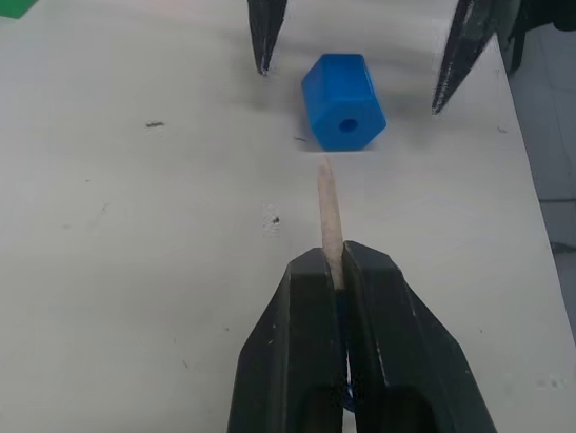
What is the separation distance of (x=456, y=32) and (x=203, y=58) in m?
0.116

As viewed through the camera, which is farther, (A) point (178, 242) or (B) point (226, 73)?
(B) point (226, 73)

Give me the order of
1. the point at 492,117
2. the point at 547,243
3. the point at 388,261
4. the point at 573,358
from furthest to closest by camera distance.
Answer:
the point at 492,117 > the point at 547,243 > the point at 573,358 > the point at 388,261

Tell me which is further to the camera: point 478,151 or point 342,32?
point 342,32

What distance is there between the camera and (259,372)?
0.063 m

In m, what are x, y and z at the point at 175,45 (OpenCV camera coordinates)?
(-0.056, -0.085, 0.207)

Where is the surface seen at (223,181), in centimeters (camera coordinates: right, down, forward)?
(-2.4, -1.3, 15.6)

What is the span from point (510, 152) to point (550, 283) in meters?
0.065

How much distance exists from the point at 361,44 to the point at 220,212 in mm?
129

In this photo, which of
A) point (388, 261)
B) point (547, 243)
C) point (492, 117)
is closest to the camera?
point (388, 261)

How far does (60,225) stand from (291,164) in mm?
85

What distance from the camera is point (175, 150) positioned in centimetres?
16.4

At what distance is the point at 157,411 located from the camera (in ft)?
0.358

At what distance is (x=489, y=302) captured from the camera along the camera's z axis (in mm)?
135

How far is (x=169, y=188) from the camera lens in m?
0.153

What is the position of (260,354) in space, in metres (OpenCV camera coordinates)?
(-0.004, 0.022, 0.066)

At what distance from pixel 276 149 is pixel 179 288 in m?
0.070

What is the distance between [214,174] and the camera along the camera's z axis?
0.158 m

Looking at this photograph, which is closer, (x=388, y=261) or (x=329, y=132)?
(x=388, y=261)

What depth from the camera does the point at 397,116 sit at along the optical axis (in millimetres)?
188

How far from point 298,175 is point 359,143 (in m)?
0.030

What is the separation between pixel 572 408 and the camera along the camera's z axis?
4.60 inches

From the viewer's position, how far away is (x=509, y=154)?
17.9cm
